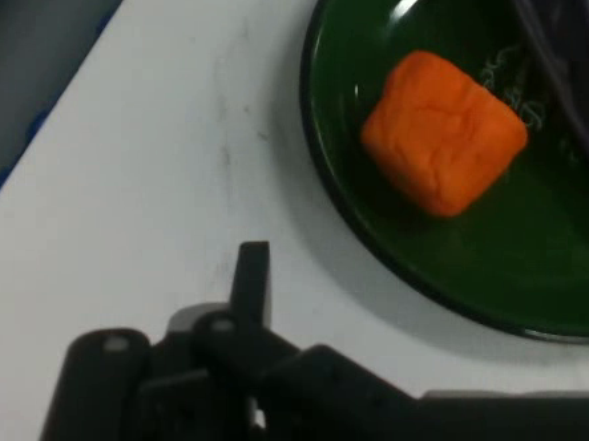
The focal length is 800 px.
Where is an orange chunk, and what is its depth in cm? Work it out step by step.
Pixel: (440, 136)
Opposite edges: (385, 92), (494, 181)
Size in the image = √((494 − 385)² + (181 − 92)²) = 141 px
Actual size ≈ 5.8 cm
Distance = focal length × actual size ÷ size in the image = 800 × 5.8 ÷ 141 = 32.9 cm
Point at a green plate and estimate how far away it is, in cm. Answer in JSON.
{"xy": [532, 262], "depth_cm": 34.9}
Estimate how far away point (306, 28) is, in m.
0.404
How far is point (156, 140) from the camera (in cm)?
38.6
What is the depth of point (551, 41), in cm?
35.0
